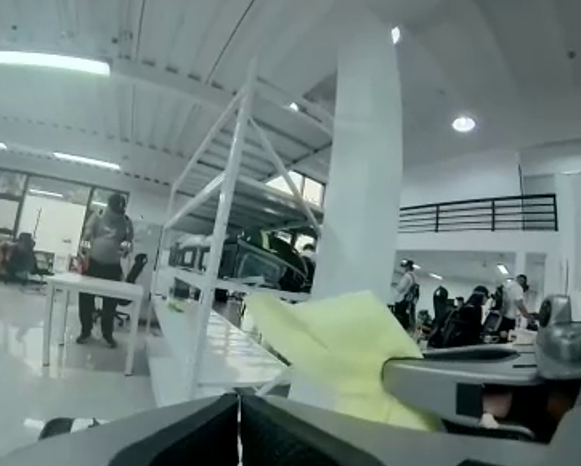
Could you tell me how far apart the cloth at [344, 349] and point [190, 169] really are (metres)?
1.993
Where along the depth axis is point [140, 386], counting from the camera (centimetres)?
138.9
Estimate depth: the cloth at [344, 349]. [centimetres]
16.7
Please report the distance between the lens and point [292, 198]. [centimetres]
107.7
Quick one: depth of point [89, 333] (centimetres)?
188.8
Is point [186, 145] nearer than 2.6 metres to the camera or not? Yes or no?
no
